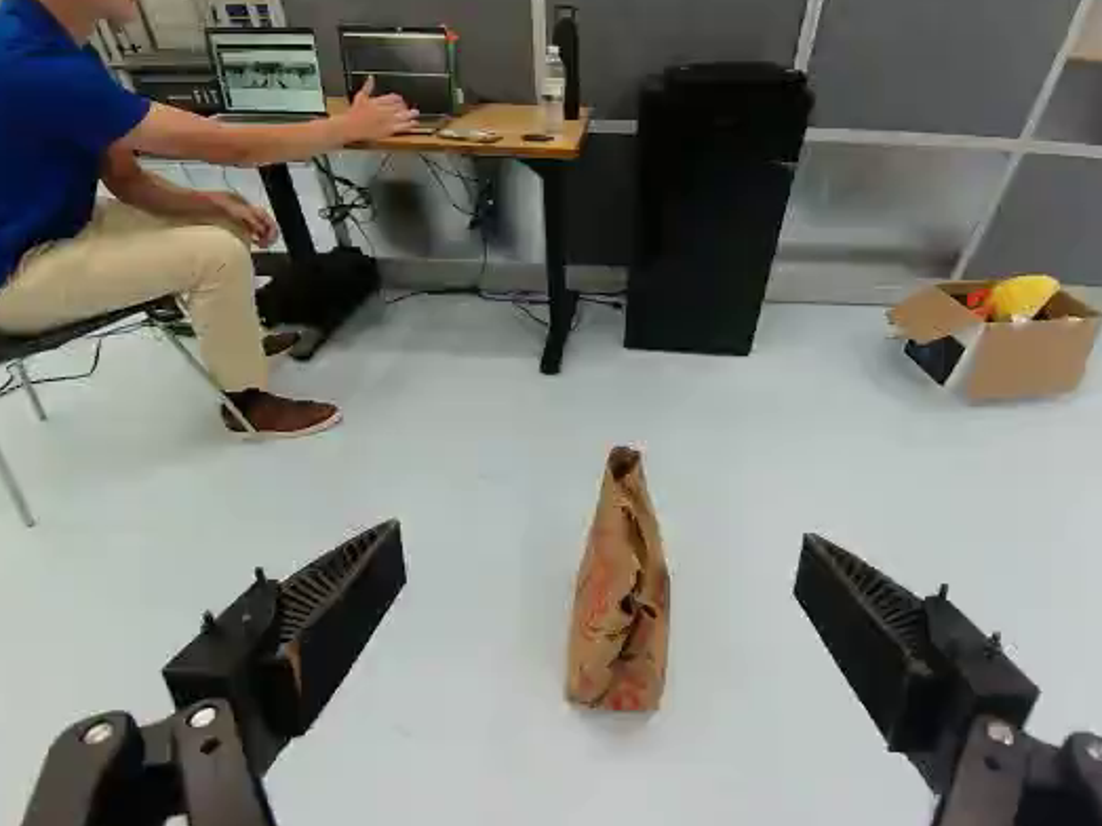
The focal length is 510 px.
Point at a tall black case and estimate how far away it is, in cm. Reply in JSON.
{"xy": [721, 123], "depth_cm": 133.9}
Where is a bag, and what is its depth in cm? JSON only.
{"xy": [618, 622], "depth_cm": 76.2}
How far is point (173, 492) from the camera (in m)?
1.266
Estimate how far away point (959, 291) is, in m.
1.648
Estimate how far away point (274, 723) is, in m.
0.114
